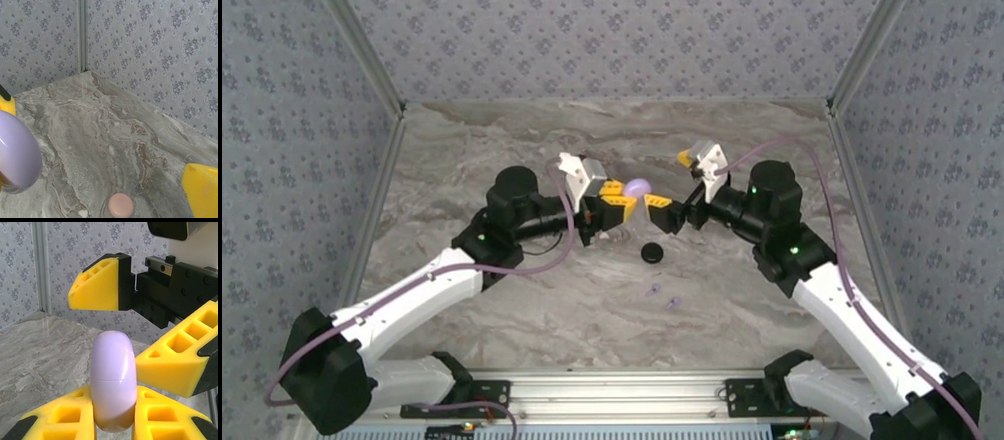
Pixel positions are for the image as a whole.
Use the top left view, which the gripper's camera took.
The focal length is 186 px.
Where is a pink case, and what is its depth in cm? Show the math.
Location: (121, 204)
Edges: (108, 205), (133, 205)
Size in the image = 133 - 108 = 25 px
Actual size ≈ 5.0 cm
Distance = focal length * actual size / size in the image = 186 * 5.0 / 25 = 37.2 cm
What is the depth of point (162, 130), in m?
0.569
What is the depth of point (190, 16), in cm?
49.0
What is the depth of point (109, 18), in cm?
72.1
